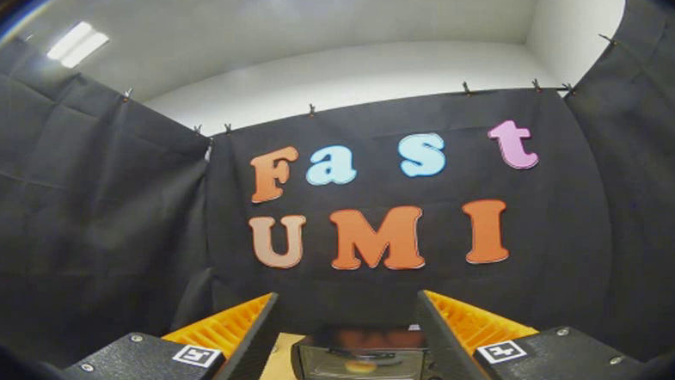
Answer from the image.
direct distance the surface at x=322, y=22–the surface at x=533, y=116	6.9 feet.
distance from the surface at x=194, y=110 to the small square black-and-white marker @ x=197, y=355	10.3 feet.
